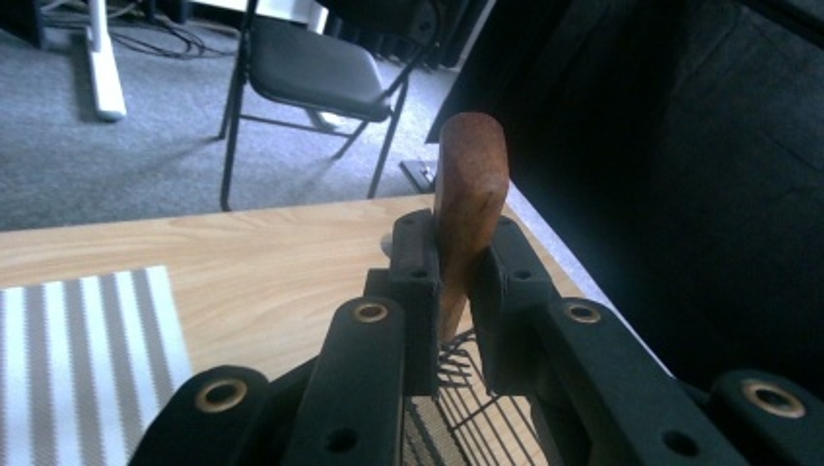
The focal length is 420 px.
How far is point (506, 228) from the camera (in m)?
0.10
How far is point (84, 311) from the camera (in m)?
0.32
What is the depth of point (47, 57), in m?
1.37
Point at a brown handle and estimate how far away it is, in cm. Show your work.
Location: (469, 208)
Edge pixels: (436, 227), (494, 227)
Apparent size = 494 − 436 = 58 px
Physical size ≈ 1.2 cm
Distance = focal length × physical size / apparent size = 420 × 1.2 / 58 = 8.7 cm
